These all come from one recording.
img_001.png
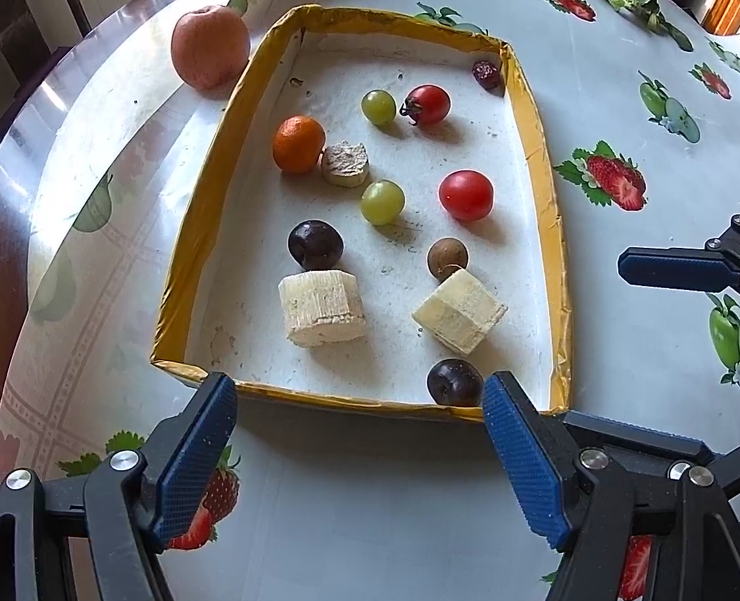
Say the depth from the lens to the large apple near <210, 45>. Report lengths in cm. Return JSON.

{"answer_cm": 25.0}

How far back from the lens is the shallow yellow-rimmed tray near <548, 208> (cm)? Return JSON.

{"answer_cm": 21.1}

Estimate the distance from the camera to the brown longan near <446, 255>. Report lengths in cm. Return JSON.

{"answer_cm": 20.6}

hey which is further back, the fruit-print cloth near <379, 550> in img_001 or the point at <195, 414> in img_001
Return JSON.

{"answer": "fruit-print cloth near <379, 550> in img_001"}

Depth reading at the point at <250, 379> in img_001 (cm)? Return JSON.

{"answer_cm": 19.3}

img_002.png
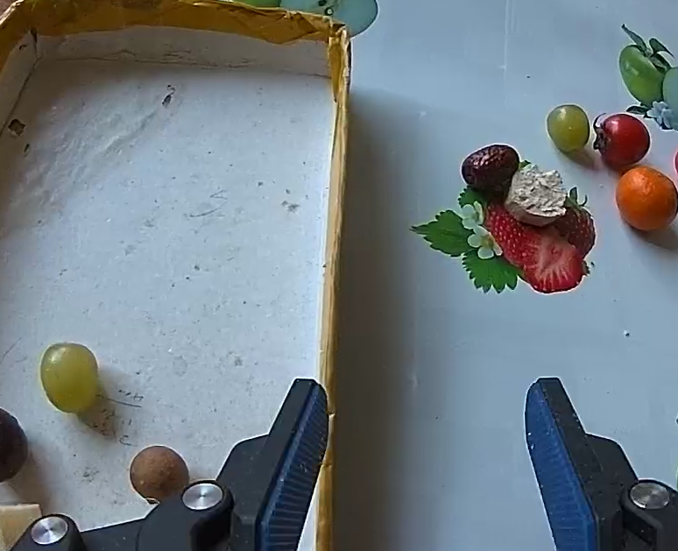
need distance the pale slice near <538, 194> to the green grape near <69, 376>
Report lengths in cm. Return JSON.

{"answer_cm": 21.8}

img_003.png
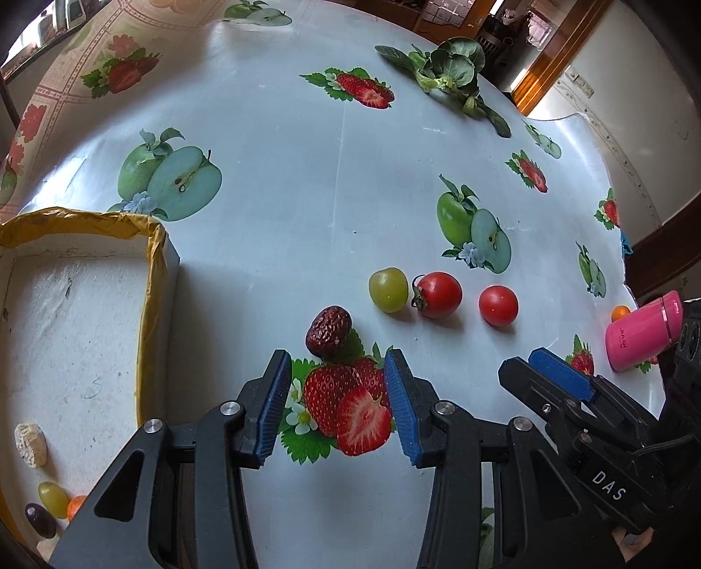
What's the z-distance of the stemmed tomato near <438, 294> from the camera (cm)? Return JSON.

{"answer_cm": 15.4}

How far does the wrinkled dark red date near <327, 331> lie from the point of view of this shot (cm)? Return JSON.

{"answer_cm": 13.5}

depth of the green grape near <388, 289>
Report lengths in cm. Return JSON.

{"answer_cm": 15.3}

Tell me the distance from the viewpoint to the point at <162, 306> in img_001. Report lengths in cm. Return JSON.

{"answer_cm": 16.2}

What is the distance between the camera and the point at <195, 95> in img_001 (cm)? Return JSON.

{"answer_cm": 28.6}

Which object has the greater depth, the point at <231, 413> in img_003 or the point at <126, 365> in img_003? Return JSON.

{"answer": "point at <126, 365> in img_003"}

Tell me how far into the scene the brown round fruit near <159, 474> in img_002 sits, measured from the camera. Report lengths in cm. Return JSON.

{"answer_cm": 16.7}

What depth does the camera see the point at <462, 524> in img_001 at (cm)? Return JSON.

{"answer_cm": 17.3}

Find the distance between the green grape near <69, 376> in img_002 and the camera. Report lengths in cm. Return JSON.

{"answer_cm": 17.9}

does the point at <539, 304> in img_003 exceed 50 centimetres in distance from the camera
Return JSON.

{"answer": false}

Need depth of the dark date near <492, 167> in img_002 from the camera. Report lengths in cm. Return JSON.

{"answer_cm": 24.4}

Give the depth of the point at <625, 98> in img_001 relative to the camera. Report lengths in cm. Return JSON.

{"answer_cm": 31.5}

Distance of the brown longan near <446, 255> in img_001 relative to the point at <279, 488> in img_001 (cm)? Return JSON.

{"answer_cm": 14.4}

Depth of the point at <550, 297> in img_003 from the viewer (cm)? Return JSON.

{"answer_cm": 21.2}

